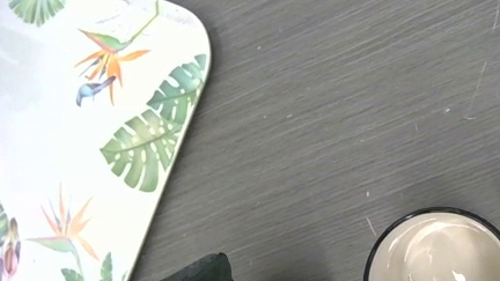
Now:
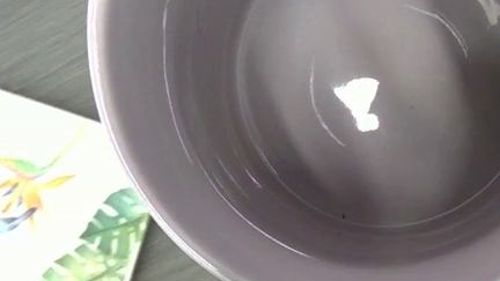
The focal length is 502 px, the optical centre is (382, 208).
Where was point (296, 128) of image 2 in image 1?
out of view
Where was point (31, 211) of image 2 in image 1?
[111, 79]
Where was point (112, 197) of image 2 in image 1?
[176, 70]
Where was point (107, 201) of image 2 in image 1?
[171, 74]
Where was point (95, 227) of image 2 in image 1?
[160, 95]
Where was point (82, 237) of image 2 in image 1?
[148, 104]
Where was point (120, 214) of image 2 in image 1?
[181, 85]
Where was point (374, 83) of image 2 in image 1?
out of view
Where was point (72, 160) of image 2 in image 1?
[147, 37]
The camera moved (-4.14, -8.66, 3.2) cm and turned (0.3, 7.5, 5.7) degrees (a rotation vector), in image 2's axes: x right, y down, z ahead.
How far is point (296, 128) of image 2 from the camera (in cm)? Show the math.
In image 1: out of view, so can't triangulate
Depth: about 15.3 cm
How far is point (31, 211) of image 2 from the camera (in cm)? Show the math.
In image 1: (111, 79)
Lens distortion: small
Without the rotation = (111, 79) rotated by (-0.3, -7.5, -5.7) degrees = (7, 104)
Shift in y = 104 - 211 = -107 px
Pixels from centre = 104 - 208 = -104 px
Depth = (focal length * move down - pixels from centre * move ahead) / shift = (502 * (-8.66) - (-104) * 3.2) / (-107) = (-4347.32 - (-332.8)) / (-107) = -4014.52 / (-107) = 37.5 cm
